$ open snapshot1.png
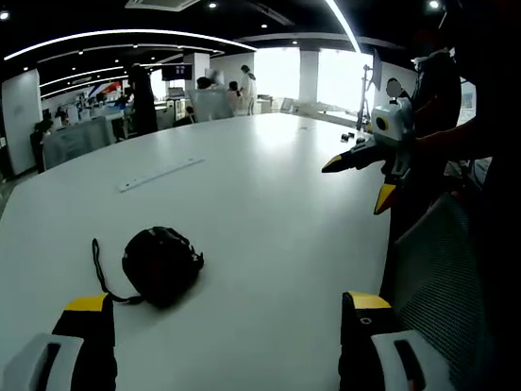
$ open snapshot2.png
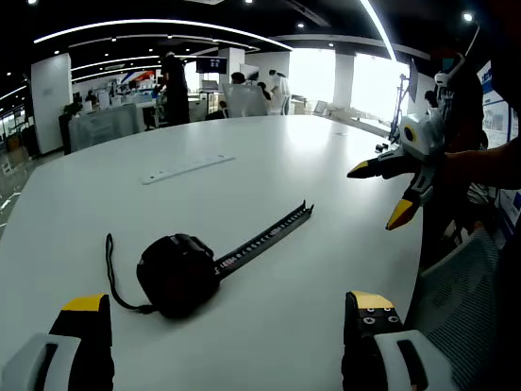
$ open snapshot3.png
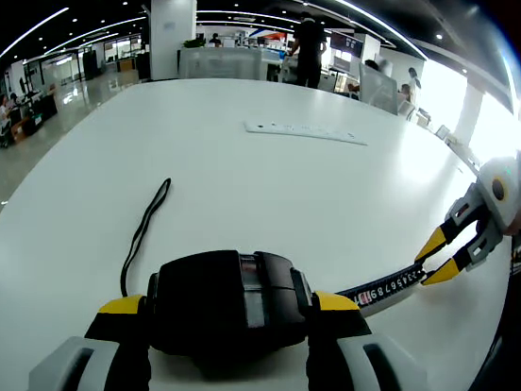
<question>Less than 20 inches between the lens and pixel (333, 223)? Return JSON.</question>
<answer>{"value": true}</answer>
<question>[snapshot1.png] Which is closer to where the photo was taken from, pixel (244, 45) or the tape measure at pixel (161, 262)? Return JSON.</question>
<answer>{"value": "tape measure at pixel (161, 262)"}</answer>
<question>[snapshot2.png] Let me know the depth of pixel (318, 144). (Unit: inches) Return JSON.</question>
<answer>{"value_in": 33.5}</answer>
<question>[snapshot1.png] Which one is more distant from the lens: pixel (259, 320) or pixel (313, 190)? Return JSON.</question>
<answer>{"value": "pixel (313, 190)"}</answer>
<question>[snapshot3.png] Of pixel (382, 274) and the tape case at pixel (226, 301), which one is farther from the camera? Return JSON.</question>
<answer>{"value": "pixel (382, 274)"}</answer>
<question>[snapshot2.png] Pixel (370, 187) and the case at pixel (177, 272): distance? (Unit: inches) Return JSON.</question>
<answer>{"value_in": 21.8}</answer>
